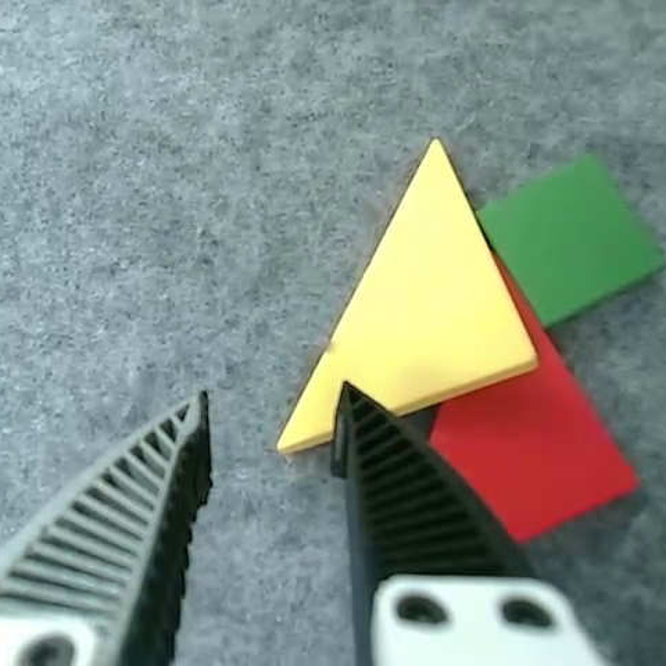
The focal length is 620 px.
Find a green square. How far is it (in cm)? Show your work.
Location: (573, 236)
Endpoints: (538, 177), (604, 297)
Apparent size = sqrt((604 - 538)**2 + (297 - 177)**2) = 137 px
True size ~ 3.6 cm
Distance = focal length * true size / apparent size = 620 * 3.6 / 137 = 16.3 cm
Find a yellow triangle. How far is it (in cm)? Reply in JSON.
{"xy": [428, 312], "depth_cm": 15.8}
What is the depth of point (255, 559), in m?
0.17
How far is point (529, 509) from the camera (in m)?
0.15
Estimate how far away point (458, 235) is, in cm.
16.0
